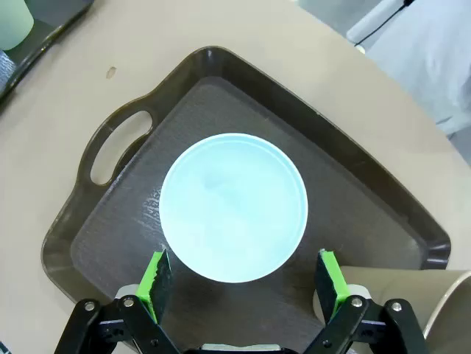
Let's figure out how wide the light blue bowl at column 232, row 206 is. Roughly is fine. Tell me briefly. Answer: Close to 11 centimeters.
